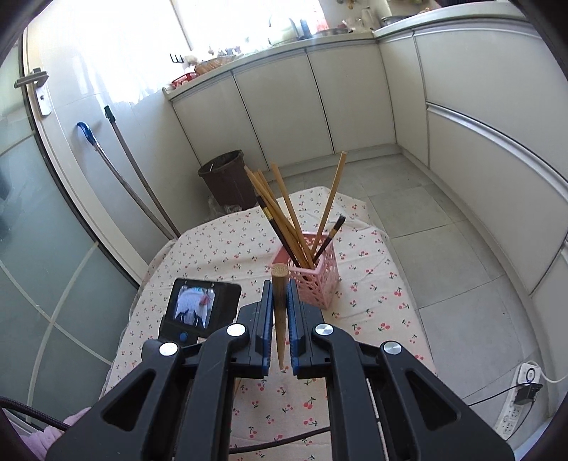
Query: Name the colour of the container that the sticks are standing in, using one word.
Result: Pink
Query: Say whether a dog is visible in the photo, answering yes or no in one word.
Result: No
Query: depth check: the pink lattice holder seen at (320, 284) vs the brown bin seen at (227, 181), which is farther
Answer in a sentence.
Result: The brown bin sits farther back.
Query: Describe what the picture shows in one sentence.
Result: A black gripper holds a light wooden stick over a floral cloth, with a pink holder full of sticks in front of it and pale cabinets in the background.
